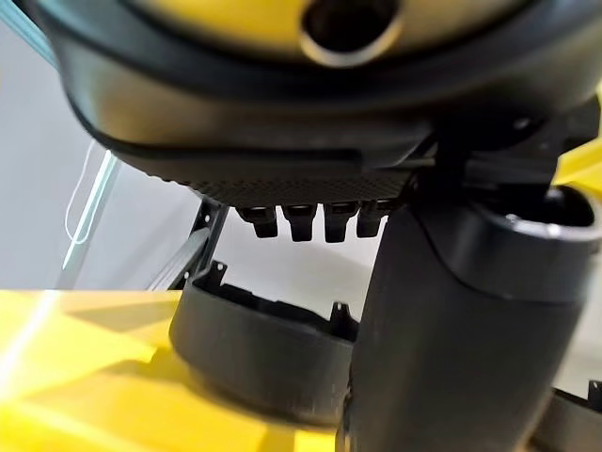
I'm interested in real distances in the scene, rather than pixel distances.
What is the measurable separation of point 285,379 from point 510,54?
0.143 meters

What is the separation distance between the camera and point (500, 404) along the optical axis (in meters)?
0.065

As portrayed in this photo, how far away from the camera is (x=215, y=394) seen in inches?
5.83

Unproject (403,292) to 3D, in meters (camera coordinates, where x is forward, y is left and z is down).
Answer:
(0.069, -0.021, 0.013)

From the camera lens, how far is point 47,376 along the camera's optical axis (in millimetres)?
124

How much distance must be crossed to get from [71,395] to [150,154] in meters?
0.120

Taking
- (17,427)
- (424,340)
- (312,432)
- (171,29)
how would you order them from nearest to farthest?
(171,29), (424,340), (17,427), (312,432)

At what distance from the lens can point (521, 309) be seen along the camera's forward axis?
0.058 meters

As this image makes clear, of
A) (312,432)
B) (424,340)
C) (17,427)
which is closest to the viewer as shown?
(424,340)

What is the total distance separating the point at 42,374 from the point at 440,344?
0.536 ft

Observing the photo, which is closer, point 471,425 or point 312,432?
point 471,425

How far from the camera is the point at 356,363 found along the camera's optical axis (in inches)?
3.36

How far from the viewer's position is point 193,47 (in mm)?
47

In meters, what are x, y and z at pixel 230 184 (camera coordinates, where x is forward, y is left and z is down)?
(0.076, 0.023, -0.015)

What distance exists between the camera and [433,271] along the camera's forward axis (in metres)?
0.063

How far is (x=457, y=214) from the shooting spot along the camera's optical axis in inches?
2.33

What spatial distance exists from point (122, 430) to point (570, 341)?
0.482 feet

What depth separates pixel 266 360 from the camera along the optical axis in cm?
14.0

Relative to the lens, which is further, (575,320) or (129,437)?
(129,437)

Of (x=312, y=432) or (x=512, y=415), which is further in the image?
(x=312, y=432)

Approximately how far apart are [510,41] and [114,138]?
77 mm

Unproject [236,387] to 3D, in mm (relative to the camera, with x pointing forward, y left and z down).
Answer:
(144, 40, 75)

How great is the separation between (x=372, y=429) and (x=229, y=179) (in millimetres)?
74
